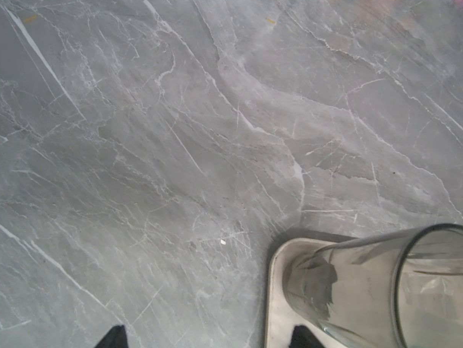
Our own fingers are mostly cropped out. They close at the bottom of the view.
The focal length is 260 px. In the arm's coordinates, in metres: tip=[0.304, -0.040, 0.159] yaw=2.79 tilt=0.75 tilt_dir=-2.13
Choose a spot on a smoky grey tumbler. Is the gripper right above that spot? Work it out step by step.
Smoky grey tumbler: pixel (374, 280)
Going straight down, the gripper lands at: (178, 299)
Error right in the image ≈ 0.095 m
Error up in the image ≈ 0.018 m
Image right, in the arm's axes = (cos(yaw), sin(yaw)) = (cos(2.79), sin(2.79)) = (-0.939, 0.344)
Image up, in the arm's axes = (-sin(yaw), cos(yaw)) = (-0.344, -0.939)
Move = error right × image right + error up × image up = 0.095 × (-0.939, 0.344) + 0.018 × (-0.344, -0.939) = (-0.095, 0.016) m
Goal = tip + move = (0.304, -0.040) + (-0.095, 0.016) = (0.209, -0.024) m
Length of the move = √((-0.095)² + 0.016²) = 0.096 m
Lined up (within 0.02 m)? 0.096 ≥ 0.02, so no
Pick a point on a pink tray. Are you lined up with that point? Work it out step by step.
Pink tray: pixel (274, 281)
Going straight down, the gripper lands at: (178, 299)
Error right in the image ≈ 0.093 m
Error up in the image ≈ 0.013 m
Image right, in the arm's axes = (cos(yaw), sin(yaw)) = (cos(2.79), sin(2.79)) = (-0.939, 0.344)
Image up, in the arm's axes = (-sin(yaw), cos(yaw)) = (-0.344, -0.939)
Move = error right × image right + error up × image up = 0.093 × (-0.939, 0.344) + 0.013 × (-0.344, -0.939) = (-0.092, 0.020) m
Goal = tip + move = (0.304, -0.040) + (-0.092, 0.020) = (0.212, -0.020) m
Length of the move = √((-0.092)² + 0.020²) = 0.094 m
Lined up (within 0.02 m)? 0.094 ≥ 0.02, so no
